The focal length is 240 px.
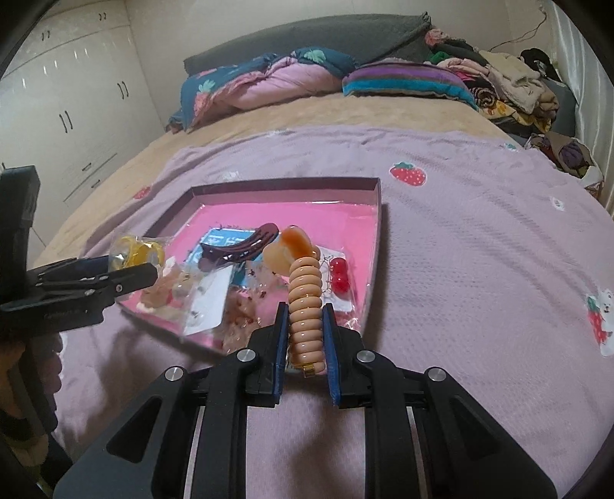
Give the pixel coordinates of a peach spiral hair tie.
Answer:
(305, 284)

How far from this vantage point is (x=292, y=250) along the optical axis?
13.2 centimetres

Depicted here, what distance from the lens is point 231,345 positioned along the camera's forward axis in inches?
5.68

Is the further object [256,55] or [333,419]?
[256,55]

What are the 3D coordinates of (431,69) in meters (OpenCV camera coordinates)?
(0.572, -0.826, 0.709)

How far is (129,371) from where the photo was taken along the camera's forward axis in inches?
6.79

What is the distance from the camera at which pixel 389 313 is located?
0.587 ft

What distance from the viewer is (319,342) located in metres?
0.109

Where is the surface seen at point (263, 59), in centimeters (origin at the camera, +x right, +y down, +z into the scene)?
(-22.7, -106.7, 96.8)

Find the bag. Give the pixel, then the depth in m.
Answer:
(134, 250), 0.171 m

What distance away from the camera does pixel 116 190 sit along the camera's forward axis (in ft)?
2.339

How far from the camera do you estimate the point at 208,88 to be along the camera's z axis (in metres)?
0.943

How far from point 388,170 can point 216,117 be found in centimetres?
117.6

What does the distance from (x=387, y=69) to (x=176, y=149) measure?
39.54 inches

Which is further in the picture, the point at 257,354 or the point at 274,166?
the point at 274,166

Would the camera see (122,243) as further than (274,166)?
No

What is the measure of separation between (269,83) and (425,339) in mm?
1253

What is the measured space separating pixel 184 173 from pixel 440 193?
0.536m

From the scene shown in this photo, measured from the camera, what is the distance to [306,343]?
0.108m
